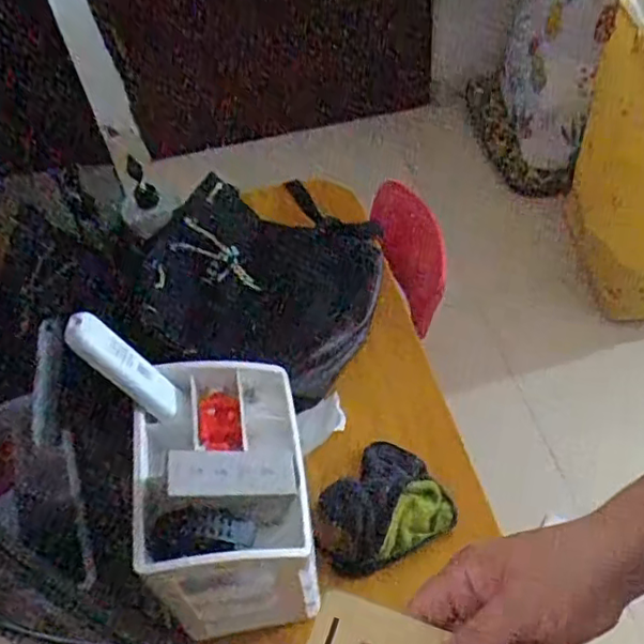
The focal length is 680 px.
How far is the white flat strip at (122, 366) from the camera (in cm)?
57.4
